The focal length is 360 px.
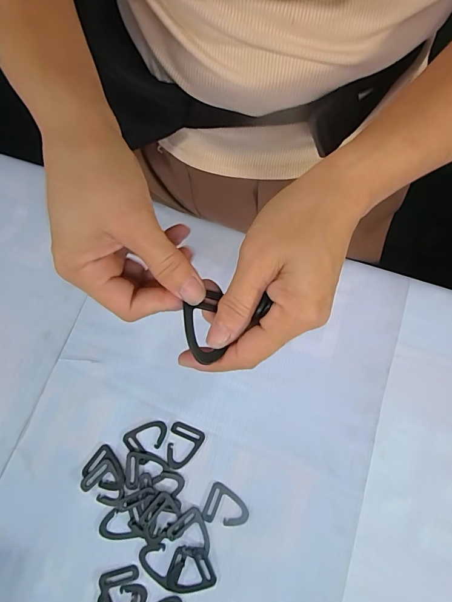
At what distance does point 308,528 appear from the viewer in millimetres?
359

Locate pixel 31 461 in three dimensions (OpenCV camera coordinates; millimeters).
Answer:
(-200, 165, 366)

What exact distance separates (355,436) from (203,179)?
30.7 cm

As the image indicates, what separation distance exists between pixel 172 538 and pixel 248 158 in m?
0.36

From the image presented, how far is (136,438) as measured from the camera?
14.74 inches

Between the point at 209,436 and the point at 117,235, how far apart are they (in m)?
0.27

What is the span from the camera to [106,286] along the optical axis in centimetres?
19.2

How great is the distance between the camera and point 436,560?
35.3 centimetres

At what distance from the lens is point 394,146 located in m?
0.19

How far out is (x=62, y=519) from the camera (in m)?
0.35

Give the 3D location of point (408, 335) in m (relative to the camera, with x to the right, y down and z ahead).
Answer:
(0.209, 0.039, 0.408)

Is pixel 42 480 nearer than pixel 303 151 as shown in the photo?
No

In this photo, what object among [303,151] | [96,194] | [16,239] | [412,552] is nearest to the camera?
[96,194]

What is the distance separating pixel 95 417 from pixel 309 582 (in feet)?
0.88

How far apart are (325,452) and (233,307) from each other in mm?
265

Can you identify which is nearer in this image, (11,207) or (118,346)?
(118,346)

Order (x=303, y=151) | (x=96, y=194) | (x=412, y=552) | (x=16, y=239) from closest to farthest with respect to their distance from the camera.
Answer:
1. (x=96, y=194)
2. (x=303, y=151)
3. (x=412, y=552)
4. (x=16, y=239)

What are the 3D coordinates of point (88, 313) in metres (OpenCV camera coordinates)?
(-0.157, 0.014, 0.407)

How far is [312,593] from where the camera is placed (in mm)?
342

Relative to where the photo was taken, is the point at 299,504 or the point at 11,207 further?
the point at 11,207

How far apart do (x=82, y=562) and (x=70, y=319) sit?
244mm

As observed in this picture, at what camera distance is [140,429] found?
377 mm

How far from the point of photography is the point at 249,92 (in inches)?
9.44
